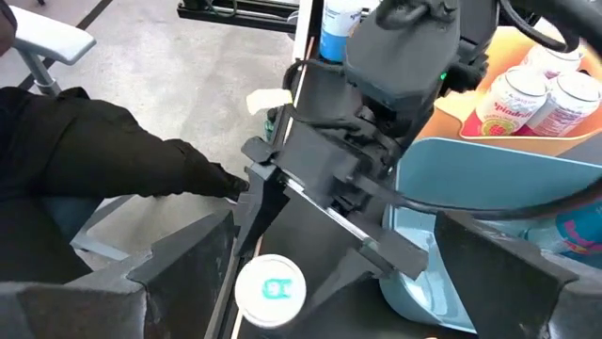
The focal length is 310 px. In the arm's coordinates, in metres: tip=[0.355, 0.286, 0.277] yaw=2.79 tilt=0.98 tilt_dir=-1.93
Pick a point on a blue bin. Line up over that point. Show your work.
Blue bin: pixel (454, 172)
Where the gripper would land: (317, 310)
Gap right in the image ≈ 0.169 m
Gap up in the image ≈ 0.163 m
Image right, in the arm's axes = (cos(yaw), sin(yaw)) = (cos(2.79), sin(2.79)) = (-0.939, 0.344)
Image up, in the arm's axes = (-sin(yaw), cos(yaw)) = (-0.344, -0.939)
Move = gap right × image right + gap up × image up = 0.169 × (-0.939, 0.344) + 0.163 × (-0.344, -0.939) = (-0.215, -0.095) m
Target = tip + move = (0.355, 0.286) + (-0.215, -0.095) = (0.140, 0.191) m
Distance to move = √((-0.215)² + (-0.095)²) = 0.235 m
Already lined up (within 0.02 m)? 0.235 ≥ 0.02, so no
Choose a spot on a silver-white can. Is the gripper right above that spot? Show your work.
Silver-white can: pixel (513, 100)
Where the gripper would land: (317, 310)
Gap right in the image ≈ 0.255 m
Gap up in the image ≈ 0.251 m
Image right, in the arm's axes = (cos(yaw), sin(yaw)) = (cos(2.79), sin(2.79)) = (-0.939, 0.344)
Image up, in the arm's axes = (-sin(yaw), cos(yaw)) = (-0.344, -0.939)
Move = gap right × image right + gap up × image up = 0.255 × (-0.939, 0.344) + 0.251 × (-0.344, -0.939) = (-0.326, -0.148) m
Target = tip + move = (0.355, 0.286) + (-0.326, -0.148) = (0.029, 0.138) m
Distance to move = √((-0.326)² + (-0.148)²) = 0.358 m
Lined up (within 0.02 m)? 0.358 ≥ 0.02, so no
